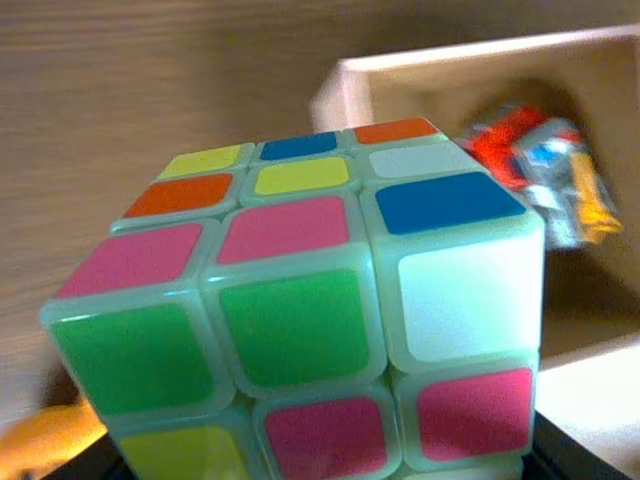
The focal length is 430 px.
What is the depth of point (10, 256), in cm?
28.0
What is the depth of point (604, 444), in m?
0.389
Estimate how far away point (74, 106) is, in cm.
28.0
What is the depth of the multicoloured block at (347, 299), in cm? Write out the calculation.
True size ≈ 6.1 cm
Edge pixels: (51, 299), (540, 299)
Size in the image = 540 − 51 = 489 px
Distance from the camera = focal length × true size / size in the image = 430 × 6.1 / 489 = 5.4 cm
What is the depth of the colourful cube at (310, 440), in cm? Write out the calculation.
True size ≈ 1.9 cm
Edge pixels: (264, 447), (395, 428)
Size in the image = √((395 − 264)² + (447 − 428)²) = 132 px
Distance from the camera = focal length × true size / size in the image = 430 × 1.9 / 132 = 6.2 cm
